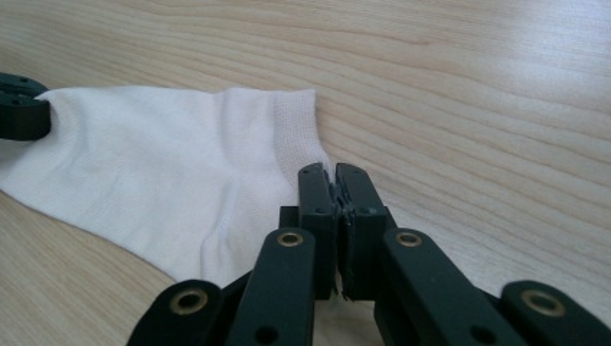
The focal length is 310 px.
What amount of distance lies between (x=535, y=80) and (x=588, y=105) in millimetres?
20

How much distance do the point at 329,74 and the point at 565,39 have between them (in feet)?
0.331

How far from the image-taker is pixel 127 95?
16.1 cm

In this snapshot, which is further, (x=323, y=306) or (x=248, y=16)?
(x=248, y=16)

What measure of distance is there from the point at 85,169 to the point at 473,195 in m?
0.161

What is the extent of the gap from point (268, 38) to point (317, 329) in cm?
14.4

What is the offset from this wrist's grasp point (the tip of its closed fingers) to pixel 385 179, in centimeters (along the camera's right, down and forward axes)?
(2.1, -0.4, 0.5)

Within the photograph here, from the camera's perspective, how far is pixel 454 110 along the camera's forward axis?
0.126m

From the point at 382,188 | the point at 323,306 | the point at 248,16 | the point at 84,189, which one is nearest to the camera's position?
the point at 323,306

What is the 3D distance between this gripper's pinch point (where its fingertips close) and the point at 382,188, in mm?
20

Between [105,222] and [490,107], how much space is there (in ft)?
0.539

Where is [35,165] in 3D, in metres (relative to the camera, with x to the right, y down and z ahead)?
(-0.134, -0.004, 0.154)

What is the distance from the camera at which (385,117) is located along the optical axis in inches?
5.14

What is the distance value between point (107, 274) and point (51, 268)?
0.028 metres

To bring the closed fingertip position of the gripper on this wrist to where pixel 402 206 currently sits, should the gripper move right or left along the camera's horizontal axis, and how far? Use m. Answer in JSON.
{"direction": "right", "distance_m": 0.026}

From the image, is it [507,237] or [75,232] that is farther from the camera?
[75,232]

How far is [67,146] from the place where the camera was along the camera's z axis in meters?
0.155

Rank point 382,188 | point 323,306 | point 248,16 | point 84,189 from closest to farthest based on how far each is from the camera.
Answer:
point 323,306 < point 382,188 < point 84,189 < point 248,16

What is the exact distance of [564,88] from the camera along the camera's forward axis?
121 millimetres

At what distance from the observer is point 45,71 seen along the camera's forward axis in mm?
199

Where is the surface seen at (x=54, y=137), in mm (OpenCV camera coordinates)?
(-129, -18, 159)

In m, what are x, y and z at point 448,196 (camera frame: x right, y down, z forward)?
(0.050, 0.008, 0.109)

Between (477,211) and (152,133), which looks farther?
(152,133)

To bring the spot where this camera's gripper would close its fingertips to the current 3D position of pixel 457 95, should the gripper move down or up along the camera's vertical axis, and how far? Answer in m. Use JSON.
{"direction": "up", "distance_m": 0.038}

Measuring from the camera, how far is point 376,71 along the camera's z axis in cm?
14.4

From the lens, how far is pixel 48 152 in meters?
0.156

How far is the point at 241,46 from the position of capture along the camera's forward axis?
0.564ft
